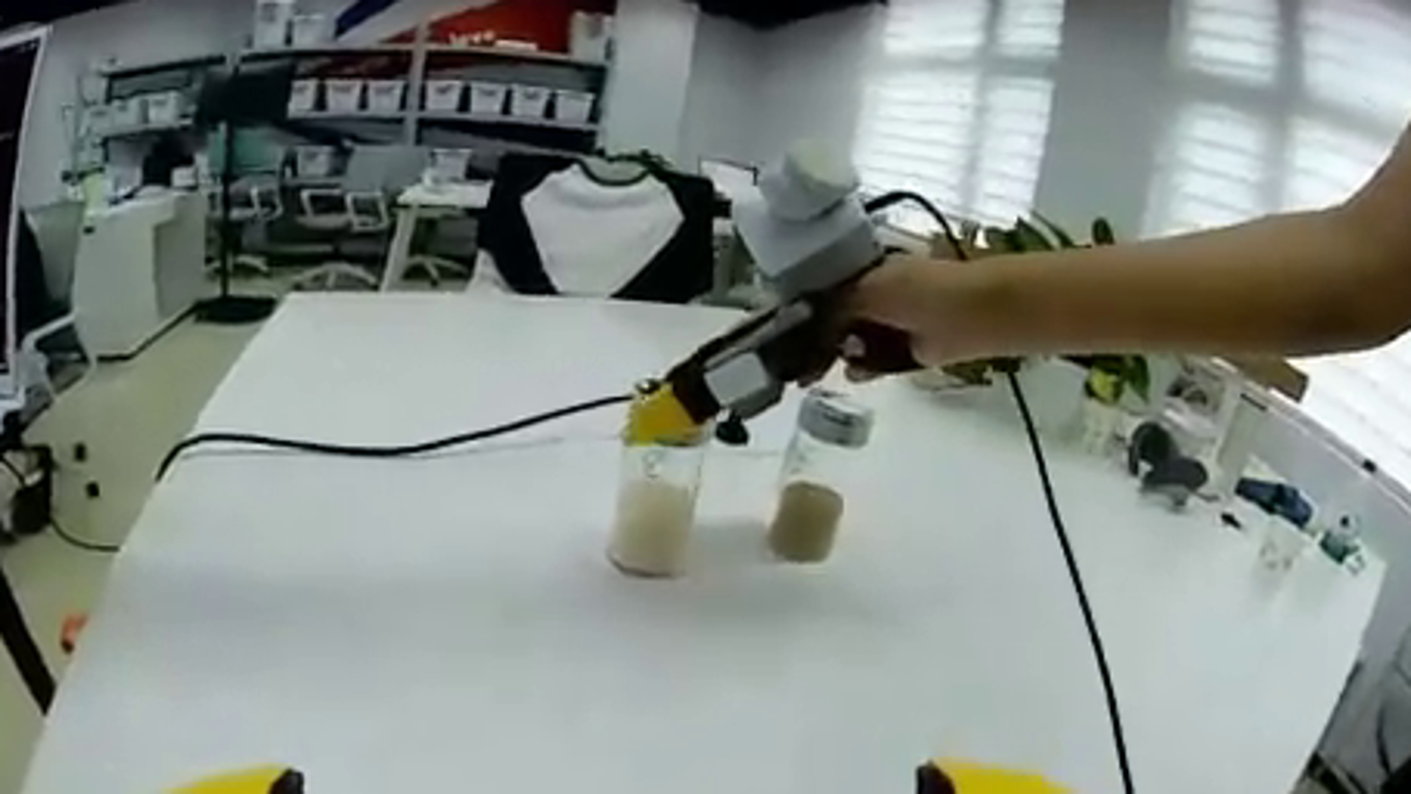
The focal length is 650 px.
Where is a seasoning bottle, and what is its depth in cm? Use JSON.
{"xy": [662, 466], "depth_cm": 41.3}
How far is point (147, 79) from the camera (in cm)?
330.7
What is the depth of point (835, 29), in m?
3.696
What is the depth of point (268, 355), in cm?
72.5
